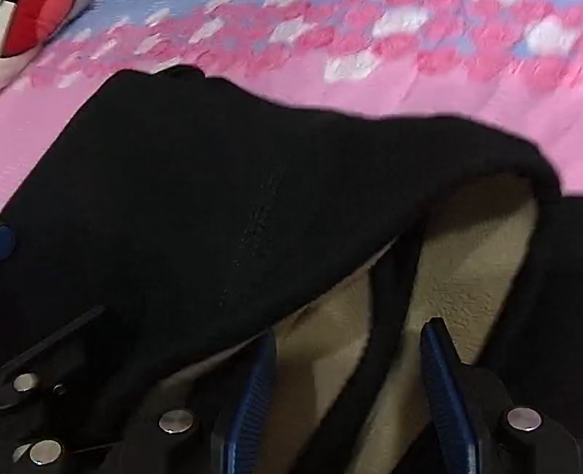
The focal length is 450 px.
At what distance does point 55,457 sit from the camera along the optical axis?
0.069 metres

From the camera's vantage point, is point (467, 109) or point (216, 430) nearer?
point (216, 430)

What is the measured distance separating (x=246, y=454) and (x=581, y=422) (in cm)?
8.9

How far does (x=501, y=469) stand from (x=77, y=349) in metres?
0.134

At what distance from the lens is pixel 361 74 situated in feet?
0.862

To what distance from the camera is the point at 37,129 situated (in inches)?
17.02

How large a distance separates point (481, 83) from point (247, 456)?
21.7 cm

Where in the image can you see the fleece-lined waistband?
[460, 245]

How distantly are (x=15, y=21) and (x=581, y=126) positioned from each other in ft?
2.585

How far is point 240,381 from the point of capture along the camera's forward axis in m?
0.097

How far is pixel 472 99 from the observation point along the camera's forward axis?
21.5 cm

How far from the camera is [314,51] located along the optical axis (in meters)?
0.296

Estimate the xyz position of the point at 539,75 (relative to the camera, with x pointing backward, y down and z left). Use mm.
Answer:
(-205, -88, -132)

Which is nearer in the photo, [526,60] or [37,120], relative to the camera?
[526,60]

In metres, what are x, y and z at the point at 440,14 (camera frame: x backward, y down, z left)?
(-0.270, -0.153, -0.099)

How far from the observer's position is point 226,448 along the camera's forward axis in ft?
0.254

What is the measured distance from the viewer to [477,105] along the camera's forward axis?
0.211m
